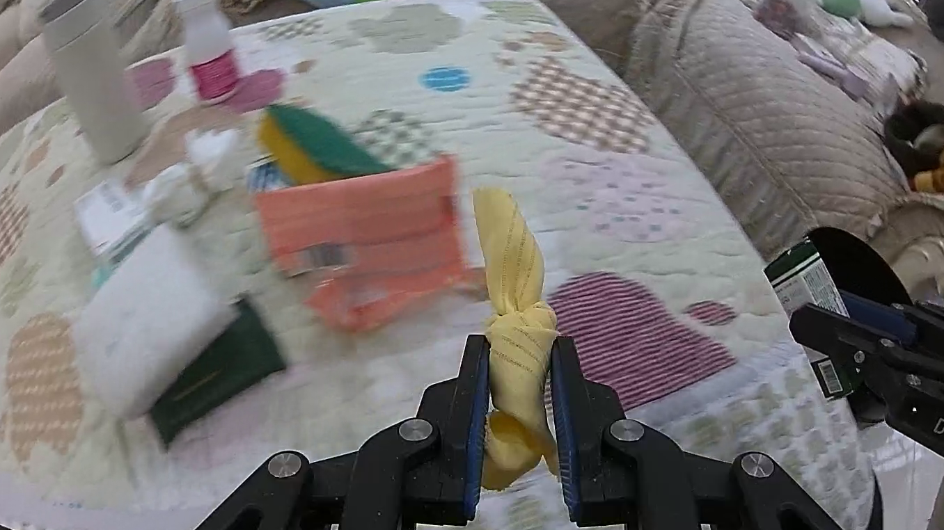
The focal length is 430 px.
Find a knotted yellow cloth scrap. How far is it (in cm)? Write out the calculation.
Location: (514, 294)
Edge pixels: (487, 339), (556, 336)
Size in pixels = sqrt((556 - 487)^2 + (339 - 336)^2) = 69 px
True size: about 1.9 cm
Depth = focal length * true size / size in pixels = 430 * 1.9 / 69 = 11.8 cm
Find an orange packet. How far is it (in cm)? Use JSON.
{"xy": [365, 238], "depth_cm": 19.4}
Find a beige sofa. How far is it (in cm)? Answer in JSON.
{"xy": [734, 85], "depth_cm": 84.0}
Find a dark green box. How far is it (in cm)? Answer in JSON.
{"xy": [211, 384], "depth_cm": 16.5}
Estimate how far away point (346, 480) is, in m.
0.068
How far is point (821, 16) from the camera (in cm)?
87.3
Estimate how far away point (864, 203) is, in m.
0.598
